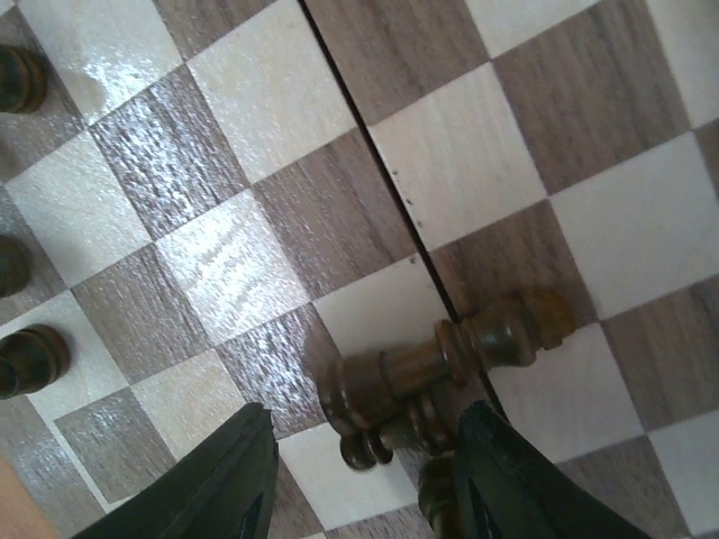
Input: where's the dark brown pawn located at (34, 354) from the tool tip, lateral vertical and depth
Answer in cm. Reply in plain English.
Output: 8.6 centimetres left, 0.3 centimetres up and 2.0 centimetres forward from the fingertips.
